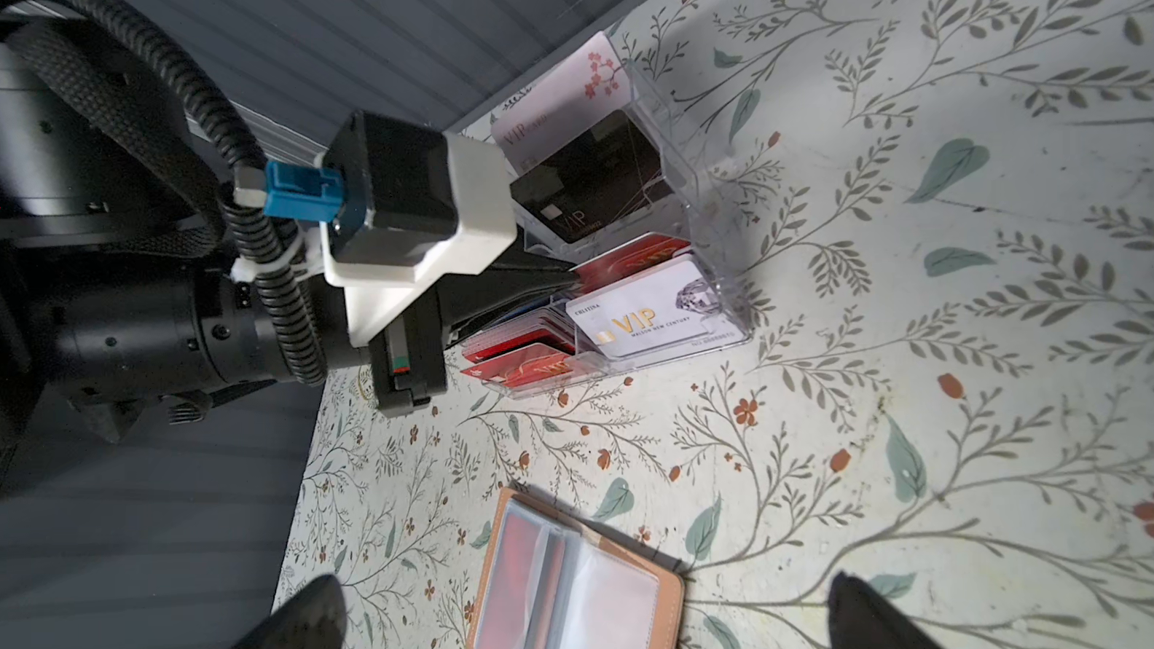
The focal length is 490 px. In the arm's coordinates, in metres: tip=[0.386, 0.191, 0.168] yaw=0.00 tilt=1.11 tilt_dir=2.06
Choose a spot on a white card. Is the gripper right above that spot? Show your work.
White card: at (656, 321)
Going straight down, the gripper lands at: (847, 583)
Gap right in the picture ≈ -0.062 m
Gap up in the picture ≈ 0.120 m
Picture right, in the arm's axes = (cos(yaw), sin(yaw)) = (cos(0.00), sin(0.00)) = (1.000, 0.000)
Picture up, in the arm's axes = (-sin(yaw), cos(yaw)) = (0.000, 1.000)
Move = gap right * picture right + gap up * picture up = -0.062 * (1.000, 0.000) + 0.120 * (0.000, 1.000) = (-0.062, 0.120) m
Target = tip + move = (0.386, 0.191) + (-0.062, 0.120) = (0.324, 0.311) m
Length of the move = sqrt((-0.062)^2 + 0.120^2) = 0.135 m
Lined up (within 0.02 m)? 0.135 >= 0.02, so no
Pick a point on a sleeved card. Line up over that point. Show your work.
Sleeved card: at (520, 580)
Going straight down, the gripper lands at: (847, 583)
Gap right in the picture ≈ -0.188 m
Gap up in the picture ≈ 0.001 m
Picture right, in the arm's axes = (cos(yaw), sin(yaw)) = (cos(0.00), sin(0.00)) = (1.000, 0.000)
Picture up, in the arm's axes = (-sin(yaw), cos(yaw)) = (0.000, 1.000)
Move = gap right * picture right + gap up * picture up = -0.188 * (1.000, 0.000) + 0.001 * (0.000, 1.000) = (-0.188, 0.001) m
Target = tip + move = (0.386, 0.191) + (-0.188, 0.001) = (0.198, 0.192) m
Length of the move = sqrt((-0.188)^2 + 0.001^2) = 0.188 m
Already lined up (within 0.02 m)? 0.188 >= 0.02, so no
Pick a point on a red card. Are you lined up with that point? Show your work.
Red card: at (629, 253)
Going straight down, the gripper lands at: (847, 583)
Gap right in the picture ≈ -0.055 m
Gap up in the picture ≈ 0.143 m
Picture right, in the arm's axes = (cos(yaw), sin(yaw)) = (cos(0.00), sin(0.00)) = (1.000, 0.000)
Picture up, in the arm's axes = (-sin(yaw), cos(yaw)) = (0.000, 1.000)
Move = gap right * picture right + gap up * picture up = -0.055 * (1.000, 0.000) + 0.143 * (0.000, 1.000) = (-0.055, 0.143) m
Target = tip + move = (0.386, 0.191) + (-0.055, 0.143) = (0.331, 0.334) m
Length of the move = sqrt((-0.055)^2 + 0.143^2) = 0.153 m
Lined up (within 0.02 m)? 0.153 >= 0.02, so no
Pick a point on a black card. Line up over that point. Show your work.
Black card: at (589, 177)
Going straight down, the gripper lands at: (847, 583)
Gap right in the picture ≈ -0.062 m
Gap up in the picture ≈ 0.181 m
Picture right, in the arm's axes = (cos(yaw), sin(yaw)) = (cos(0.00), sin(0.00)) = (1.000, 0.000)
Picture up, in the arm's axes = (-sin(yaw), cos(yaw)) = (0.000, 1.000)
Move = gap right * picture right + gap up * picture up = -0.062 * (1.000, 0.000) + 0.181 * (0.000, 1.000) = (-0.062, 0.181) m
Target = tip + move = (0.386, 0.191) + (-0.062, 0.181) = (0.324, 0.372) m
Length of the move = sqrt((-0.062)^2 + 0.181^2) = 0.191 m
Already lined up (within 0.02 m)? 0.191 >= 0.02, so no
